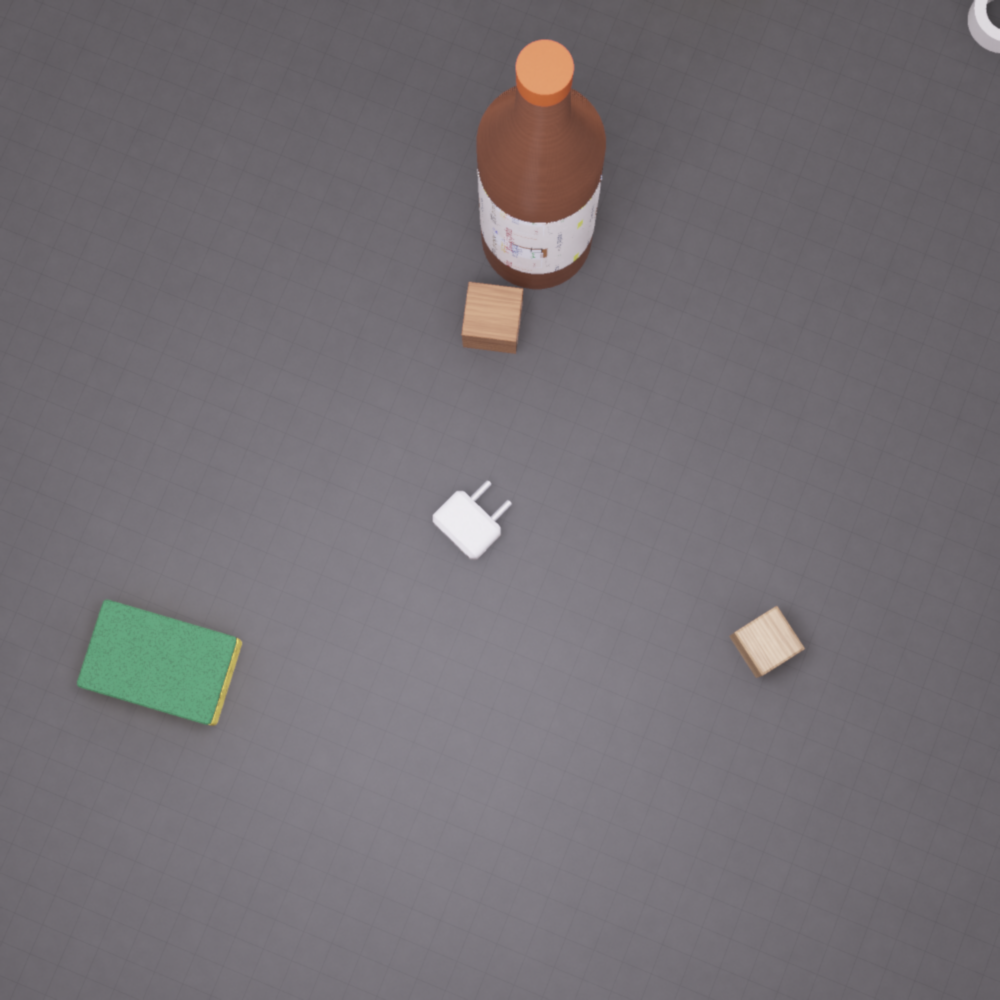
Measured from the camera, the cube at (x=766, y=642) is 1.17 m away.
Of the point at (x=329, y=215) and the bottle at (x=539, y=172), the camera is farther from the point at (x=329, y=215).
Of the point at (x=537, y=285) and the point at (x=569, y=159), the more distant from the viewpoint is the point at (x=537, y=285).
The depth of the sponge at (x=159, y=662) is 1.18 m.
The distance between the lens and the point at (x=366, y=488) is 1.22 m.
